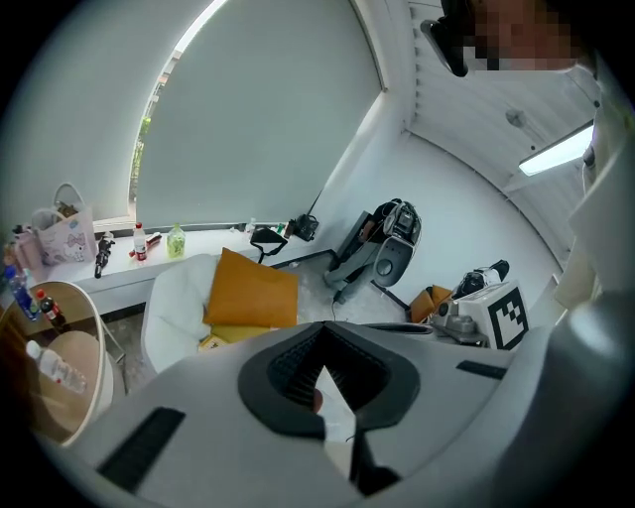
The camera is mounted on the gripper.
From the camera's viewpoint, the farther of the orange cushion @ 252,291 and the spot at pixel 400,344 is the orange cushion @ 252,291.
